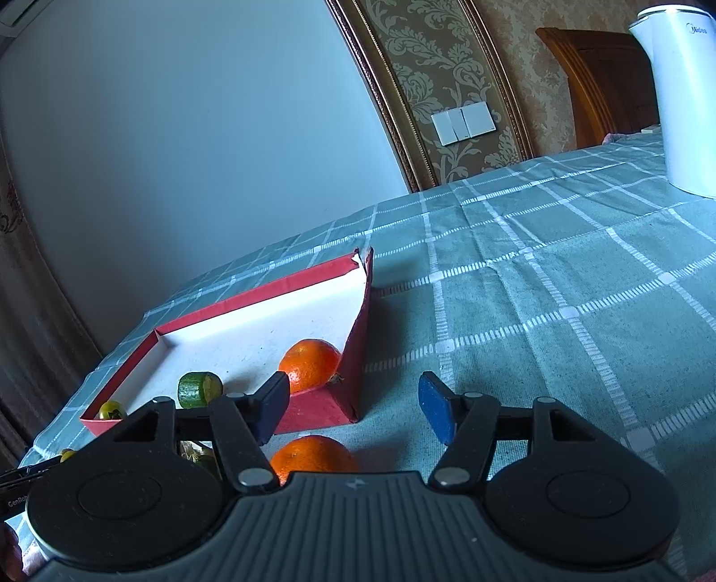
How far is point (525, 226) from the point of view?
1.062 ft

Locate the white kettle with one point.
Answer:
(680, 98)

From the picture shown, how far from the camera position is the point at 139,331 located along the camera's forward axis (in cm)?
60.8

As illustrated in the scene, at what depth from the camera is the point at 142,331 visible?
0.60 meters

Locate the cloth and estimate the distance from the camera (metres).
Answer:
[395,434], 0.169 metres

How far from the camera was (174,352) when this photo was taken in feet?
1.30

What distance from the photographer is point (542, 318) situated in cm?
19.7

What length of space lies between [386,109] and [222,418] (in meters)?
0.85

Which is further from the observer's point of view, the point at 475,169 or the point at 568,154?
the point at 475,169

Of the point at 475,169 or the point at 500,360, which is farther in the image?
the point at 475,169

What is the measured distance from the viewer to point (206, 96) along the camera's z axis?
753 mm

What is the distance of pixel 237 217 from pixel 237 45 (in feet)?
1.71

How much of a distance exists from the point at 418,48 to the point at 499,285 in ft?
2.59

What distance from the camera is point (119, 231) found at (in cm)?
86.9

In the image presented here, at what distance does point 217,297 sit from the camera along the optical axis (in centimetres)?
56.4

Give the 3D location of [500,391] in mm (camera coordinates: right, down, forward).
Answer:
(79, 50, 164)

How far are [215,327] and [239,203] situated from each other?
60.0 cm

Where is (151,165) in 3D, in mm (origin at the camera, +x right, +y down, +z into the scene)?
(-609, -402, 810)

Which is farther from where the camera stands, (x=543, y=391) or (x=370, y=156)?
(x=370, y=156)
